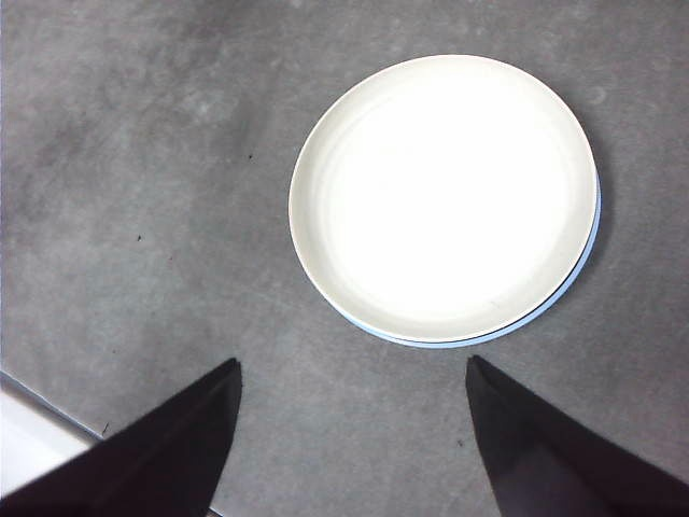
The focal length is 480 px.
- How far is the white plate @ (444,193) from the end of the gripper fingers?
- 0.251 meters
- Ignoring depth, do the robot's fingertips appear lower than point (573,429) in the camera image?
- no
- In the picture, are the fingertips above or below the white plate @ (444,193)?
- below
